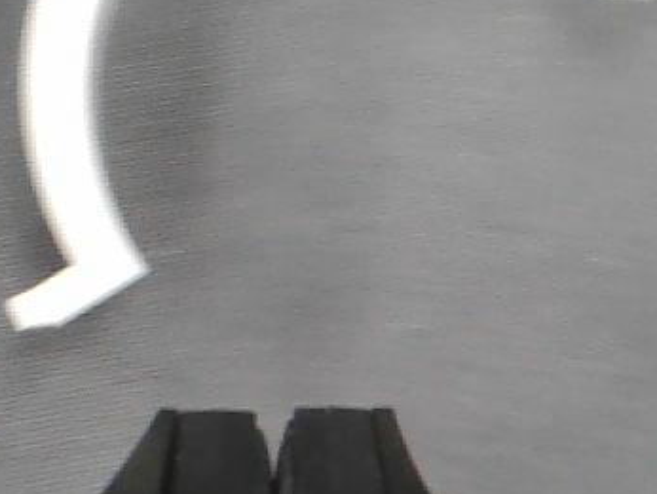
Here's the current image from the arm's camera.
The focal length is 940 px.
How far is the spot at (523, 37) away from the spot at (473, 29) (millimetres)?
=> roughly 14 mm
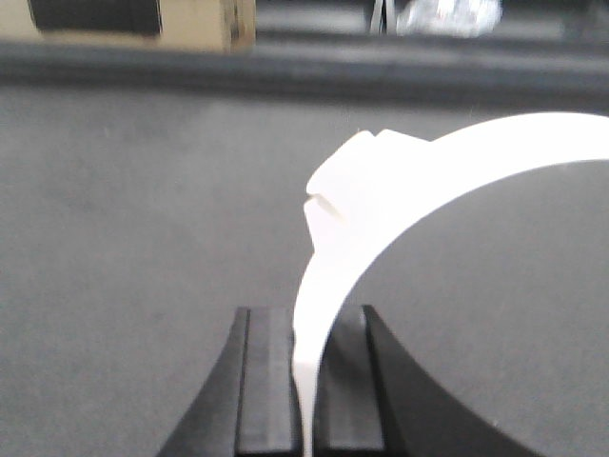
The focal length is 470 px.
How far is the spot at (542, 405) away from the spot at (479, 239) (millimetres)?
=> roughly 204 mm
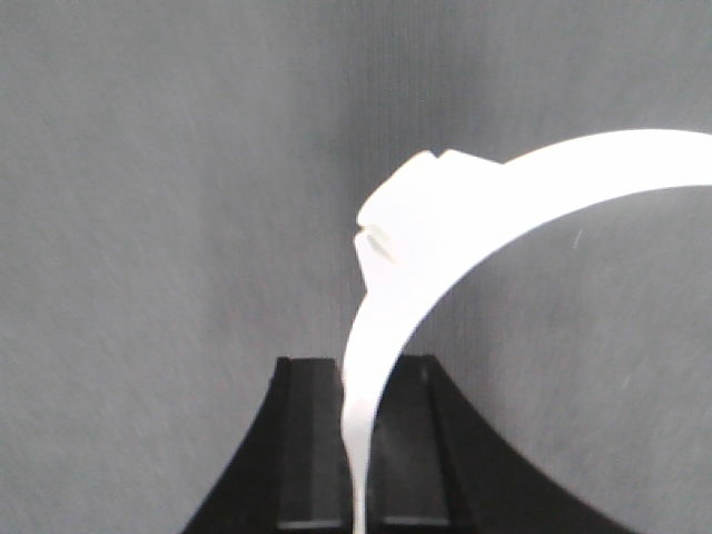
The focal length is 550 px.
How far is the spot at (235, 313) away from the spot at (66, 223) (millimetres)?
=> roughly 80 mm
